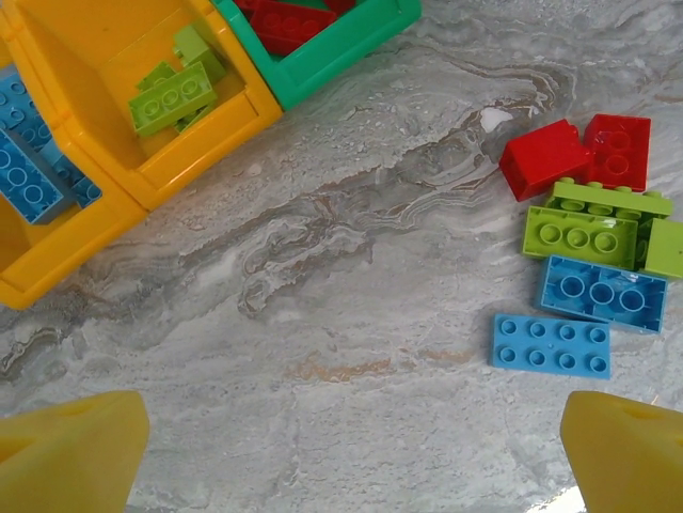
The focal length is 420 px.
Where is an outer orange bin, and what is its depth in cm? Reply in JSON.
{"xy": [86, 50], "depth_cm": 35.0}
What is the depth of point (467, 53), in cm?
31.2
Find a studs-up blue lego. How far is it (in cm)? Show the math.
Location: (539, 344)
Edge pixels: (493, 340), (609, 351)
Size in pixels = sqrt((609 - 493)^2 + (351 - 340)^2) = 117 px
True size: about 6.4 cm
Depth = focal length * true size / size in pixels = 420 * 6.4 / 117 = 23.0 cm
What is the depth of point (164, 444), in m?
0.288
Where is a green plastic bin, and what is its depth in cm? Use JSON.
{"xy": [295, 75], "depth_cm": 28.7}
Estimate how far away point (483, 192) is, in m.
0.287
